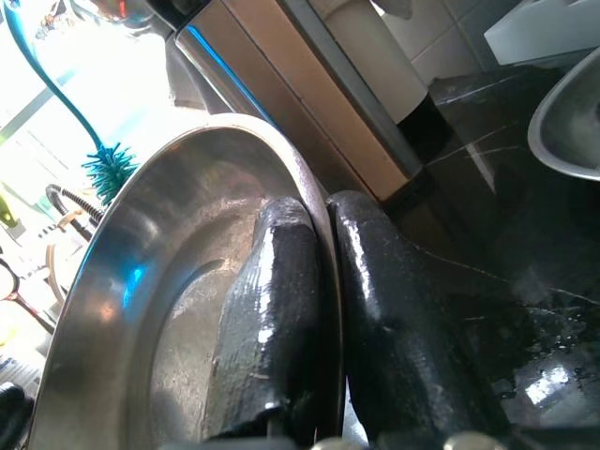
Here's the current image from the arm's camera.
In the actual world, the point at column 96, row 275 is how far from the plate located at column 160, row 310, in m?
0.041
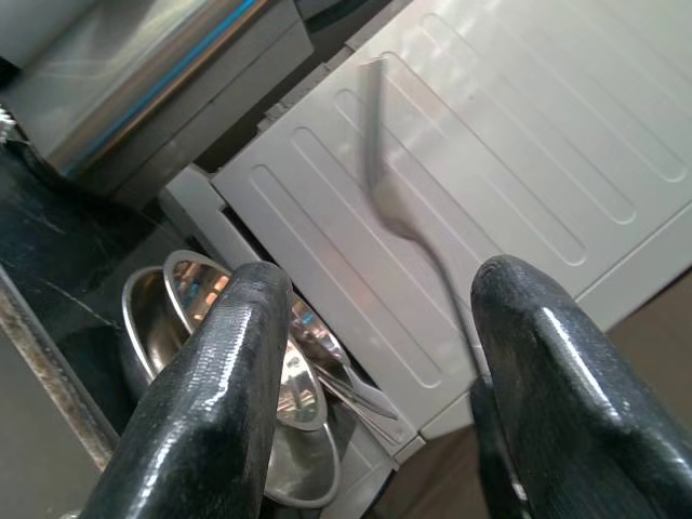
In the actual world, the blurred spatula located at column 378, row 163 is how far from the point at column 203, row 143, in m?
0.280
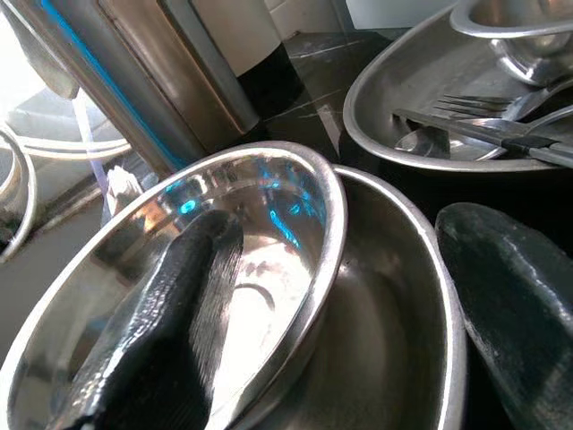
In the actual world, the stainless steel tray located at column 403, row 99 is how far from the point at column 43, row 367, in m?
0.208
